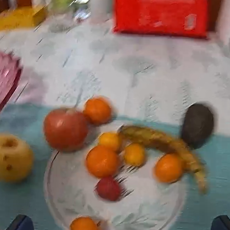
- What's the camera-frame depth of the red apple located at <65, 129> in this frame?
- approximately 0.282 m
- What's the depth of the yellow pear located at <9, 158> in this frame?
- approximately 0.239 m
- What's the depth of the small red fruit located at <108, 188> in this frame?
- approximately 0.249 m
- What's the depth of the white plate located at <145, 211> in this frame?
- approximately 0.254 m
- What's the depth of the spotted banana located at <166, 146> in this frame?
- approximately 0.294 m
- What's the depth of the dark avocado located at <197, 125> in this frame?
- approximately 0.305 m
